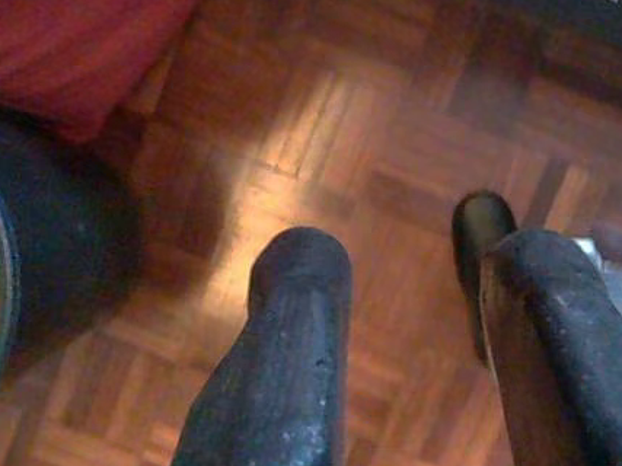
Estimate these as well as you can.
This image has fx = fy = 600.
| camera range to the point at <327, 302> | 7.8 cm |
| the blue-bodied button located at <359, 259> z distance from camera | not in the image |
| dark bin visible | yes |
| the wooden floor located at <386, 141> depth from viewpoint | 63.5 cm |
